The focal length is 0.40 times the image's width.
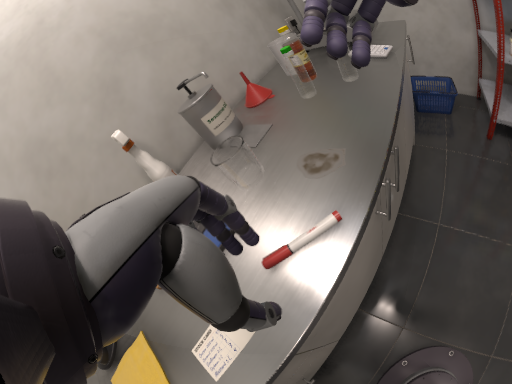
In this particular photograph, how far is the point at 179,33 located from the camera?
554 mm

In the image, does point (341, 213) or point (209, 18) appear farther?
point (209, 18)

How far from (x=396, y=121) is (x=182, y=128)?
2.121 feet

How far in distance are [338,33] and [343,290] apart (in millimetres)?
505

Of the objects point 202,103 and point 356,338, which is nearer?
point 202,103

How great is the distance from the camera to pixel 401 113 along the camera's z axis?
0.592 meters

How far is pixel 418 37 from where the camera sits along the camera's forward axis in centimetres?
100.1

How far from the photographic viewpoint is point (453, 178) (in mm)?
889

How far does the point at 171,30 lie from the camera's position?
531mm

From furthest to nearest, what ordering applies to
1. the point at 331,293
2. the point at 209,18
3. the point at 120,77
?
the point at 209,18
the point at 120,77
the point at 331,293

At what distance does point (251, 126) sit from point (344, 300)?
571 mm

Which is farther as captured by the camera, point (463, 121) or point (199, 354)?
point (463, 121)

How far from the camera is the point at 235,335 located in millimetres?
258

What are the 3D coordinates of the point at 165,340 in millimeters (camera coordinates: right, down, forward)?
(-181, 296, 308)

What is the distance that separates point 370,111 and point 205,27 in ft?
2.263

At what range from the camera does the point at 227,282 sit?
0.280ft

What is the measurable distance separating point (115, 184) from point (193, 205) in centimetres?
60.4

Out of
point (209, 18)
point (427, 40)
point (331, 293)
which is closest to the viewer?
point (331, 293)

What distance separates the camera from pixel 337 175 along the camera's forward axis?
13.15 inches

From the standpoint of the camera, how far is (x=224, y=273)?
0.085 meters

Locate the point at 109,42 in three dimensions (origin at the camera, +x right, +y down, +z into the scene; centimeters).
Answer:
(-46.2, -47.1, 40.8)

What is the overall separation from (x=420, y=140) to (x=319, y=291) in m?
1.576

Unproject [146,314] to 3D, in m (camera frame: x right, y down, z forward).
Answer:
(-0.257, 0.288, 0.376)
